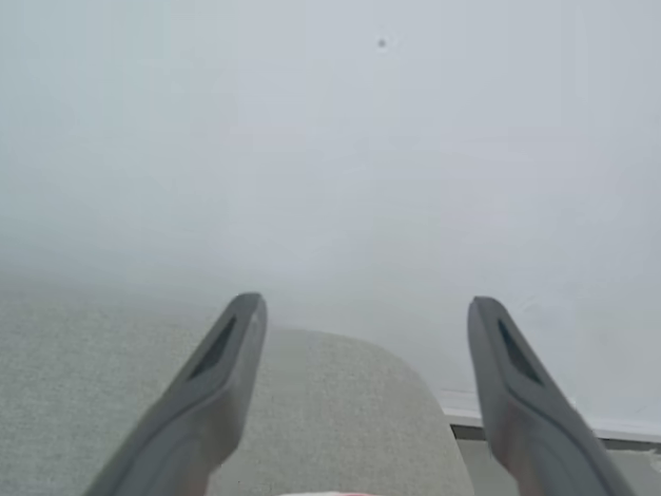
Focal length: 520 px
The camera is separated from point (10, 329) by 34 centimetres.
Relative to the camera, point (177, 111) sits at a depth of 44 centimetres.
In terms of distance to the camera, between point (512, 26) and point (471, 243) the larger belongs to point (471, 243).
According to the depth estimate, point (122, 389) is 33 centimetres from the camera.
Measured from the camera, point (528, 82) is 46 centimetres away.
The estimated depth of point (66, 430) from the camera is 30 centimetres.
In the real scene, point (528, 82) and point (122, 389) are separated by 42 centimetres, point to point.
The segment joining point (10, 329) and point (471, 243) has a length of 43 centimetres.
